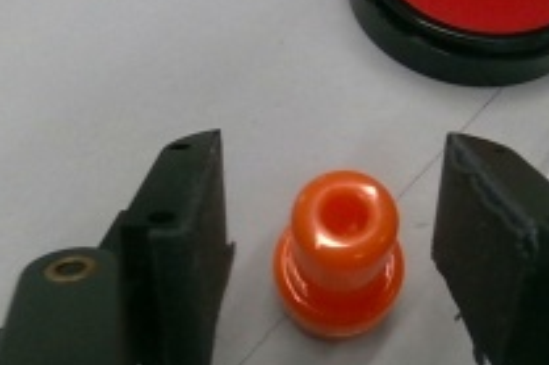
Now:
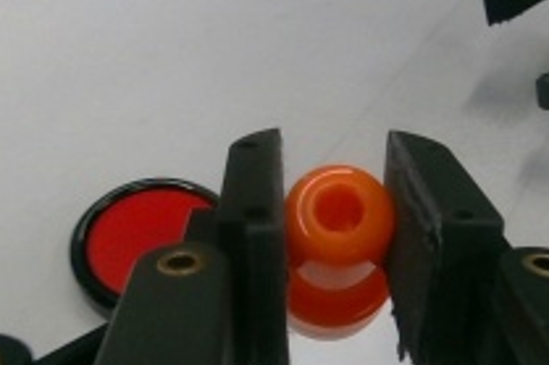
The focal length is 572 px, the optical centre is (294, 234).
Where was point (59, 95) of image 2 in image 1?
out of view
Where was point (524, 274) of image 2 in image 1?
on the gripper
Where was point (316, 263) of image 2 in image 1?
moved
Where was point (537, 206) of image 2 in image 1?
out of view
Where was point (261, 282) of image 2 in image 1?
on the gripper
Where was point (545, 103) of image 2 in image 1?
out of view
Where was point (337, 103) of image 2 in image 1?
out of view
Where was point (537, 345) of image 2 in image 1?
on the gripper
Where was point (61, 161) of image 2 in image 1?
out of view
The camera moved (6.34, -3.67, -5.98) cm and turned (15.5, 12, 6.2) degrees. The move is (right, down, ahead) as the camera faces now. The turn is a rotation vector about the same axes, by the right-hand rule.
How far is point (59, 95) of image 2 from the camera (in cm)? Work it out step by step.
Same point in image 1: out of view, so can't triangulate
Depth ≈ 29.0 cm
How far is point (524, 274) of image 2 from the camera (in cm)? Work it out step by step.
Same point in image 1: it moves with the camera, so can't triangulate
Depth ≈ 7.5 cm
